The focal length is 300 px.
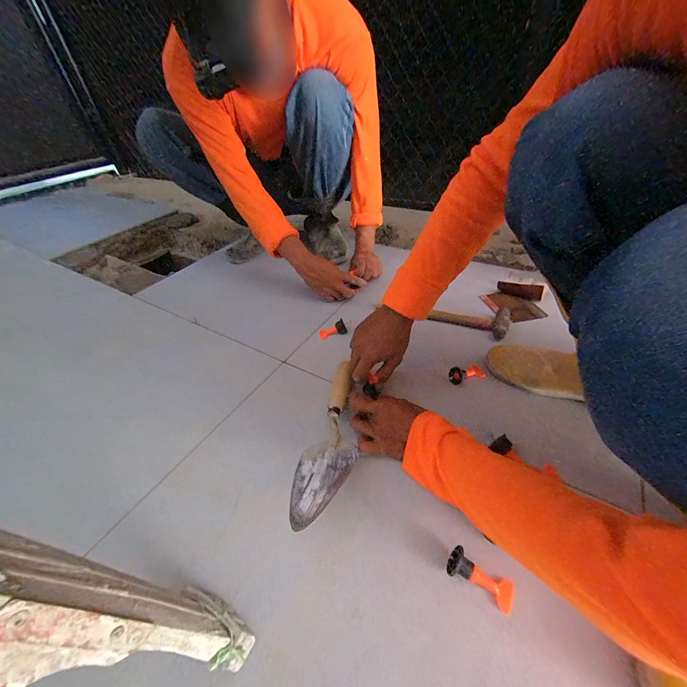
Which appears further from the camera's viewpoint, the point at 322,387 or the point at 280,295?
the point at 280,295

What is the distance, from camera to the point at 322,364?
640 millimetres

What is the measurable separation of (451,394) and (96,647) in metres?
0.53

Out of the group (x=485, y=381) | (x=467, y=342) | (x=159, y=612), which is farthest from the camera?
(x=467, y=342)

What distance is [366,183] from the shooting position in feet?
2.73

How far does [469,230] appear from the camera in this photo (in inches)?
17.23

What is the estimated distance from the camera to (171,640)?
0.830 feet

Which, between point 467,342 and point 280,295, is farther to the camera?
point 280,295

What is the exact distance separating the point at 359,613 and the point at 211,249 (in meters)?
1.46

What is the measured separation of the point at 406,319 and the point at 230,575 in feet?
1.38

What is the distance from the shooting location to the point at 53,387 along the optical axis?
2.606 ft

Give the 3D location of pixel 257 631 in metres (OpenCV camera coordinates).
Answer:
(-0.093, 0.313, 0.331)

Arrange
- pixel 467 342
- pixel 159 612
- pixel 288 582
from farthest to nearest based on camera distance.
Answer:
pixel 467 342
pixel 288 582
pixel 159 612

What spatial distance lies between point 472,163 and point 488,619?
1.750 ft

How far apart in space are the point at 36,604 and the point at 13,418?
85.2 centimetres

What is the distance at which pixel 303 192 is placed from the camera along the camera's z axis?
2.708 feet

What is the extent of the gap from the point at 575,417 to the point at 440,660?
368 mm

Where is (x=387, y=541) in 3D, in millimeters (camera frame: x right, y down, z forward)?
(56, 252, 388)

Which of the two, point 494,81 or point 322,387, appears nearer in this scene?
point 322,387

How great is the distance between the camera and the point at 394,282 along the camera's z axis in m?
0.48

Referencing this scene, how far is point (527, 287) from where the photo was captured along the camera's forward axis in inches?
28.74

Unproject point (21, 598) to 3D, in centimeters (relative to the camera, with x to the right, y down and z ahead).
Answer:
(-18.2, 14.4, 17.2)

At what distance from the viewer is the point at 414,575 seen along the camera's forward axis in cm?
36.0
